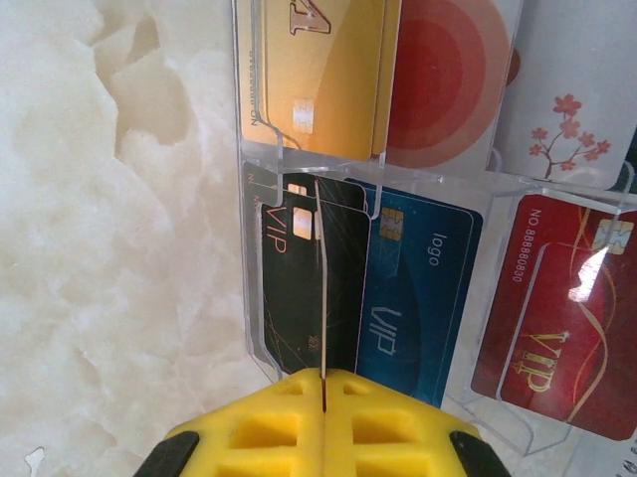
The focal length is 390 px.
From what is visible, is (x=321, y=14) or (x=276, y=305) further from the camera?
(x=276, y=305)

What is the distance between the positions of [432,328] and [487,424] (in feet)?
0.196

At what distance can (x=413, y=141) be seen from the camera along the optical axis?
0.395 feet

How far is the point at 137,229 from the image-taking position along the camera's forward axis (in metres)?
0.147

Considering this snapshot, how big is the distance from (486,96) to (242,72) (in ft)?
0.268

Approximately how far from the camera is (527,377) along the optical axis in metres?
0.150

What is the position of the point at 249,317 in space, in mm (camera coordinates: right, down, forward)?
(-33, 35, 185)

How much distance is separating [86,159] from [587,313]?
0.177 m

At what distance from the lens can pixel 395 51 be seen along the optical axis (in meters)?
0.106

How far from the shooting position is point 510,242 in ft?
0.441

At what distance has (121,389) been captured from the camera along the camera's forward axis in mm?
170

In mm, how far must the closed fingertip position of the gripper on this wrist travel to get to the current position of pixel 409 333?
62

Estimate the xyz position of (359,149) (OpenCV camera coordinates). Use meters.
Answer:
(0.013, -0.029, 0.121)

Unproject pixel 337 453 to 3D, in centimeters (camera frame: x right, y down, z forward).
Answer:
(0.3, 3.2, 5.8)

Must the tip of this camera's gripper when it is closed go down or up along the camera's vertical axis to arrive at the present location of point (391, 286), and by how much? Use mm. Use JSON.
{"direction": "up", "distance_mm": 19}

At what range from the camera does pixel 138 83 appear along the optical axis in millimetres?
129

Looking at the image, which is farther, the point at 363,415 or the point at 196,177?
the point at 196,177

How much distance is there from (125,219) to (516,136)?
0.133 m

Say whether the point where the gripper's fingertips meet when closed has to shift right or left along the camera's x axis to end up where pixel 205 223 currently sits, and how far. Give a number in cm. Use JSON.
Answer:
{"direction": "left", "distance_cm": 4.6}

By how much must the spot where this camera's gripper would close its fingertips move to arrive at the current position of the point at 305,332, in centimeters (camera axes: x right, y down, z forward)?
(-0.6, 0.1, 6.7)

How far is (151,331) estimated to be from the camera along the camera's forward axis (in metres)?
0.166

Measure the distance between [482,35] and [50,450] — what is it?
0.224 m

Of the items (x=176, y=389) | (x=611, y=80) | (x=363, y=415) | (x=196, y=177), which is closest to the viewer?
(x=363, y=415)

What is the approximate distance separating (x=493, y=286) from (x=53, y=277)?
159 millimetres

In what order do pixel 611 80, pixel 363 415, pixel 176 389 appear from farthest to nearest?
pixel 176 389, pixel 611 80, pixel 363 415

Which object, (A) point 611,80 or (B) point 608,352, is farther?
(B) point 608,352

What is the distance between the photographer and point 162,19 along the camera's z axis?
12.5 cm
